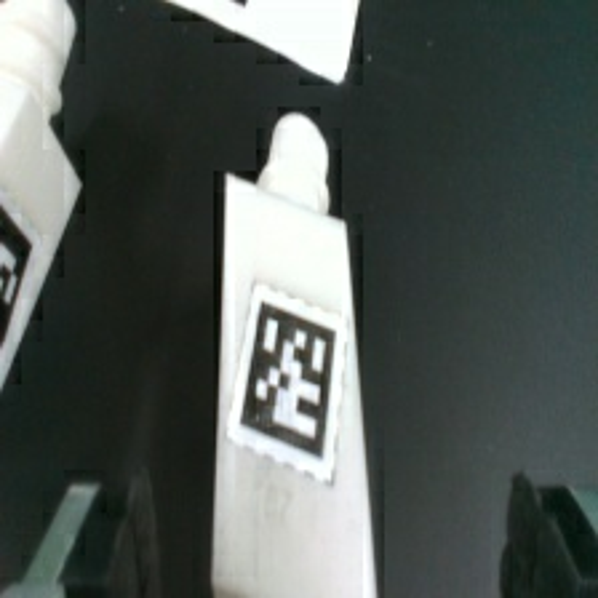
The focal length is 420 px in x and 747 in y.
Pixel 129,319 has a depth from the camera of 14.3 cm.
Pixel 329,479 has a depth from the camera of 9.5 cm.
Pixel 182,345 has a depth from the camera of 14.2 cm.
Pixel 28,364 has a depth from the camera of 13.4 cm.
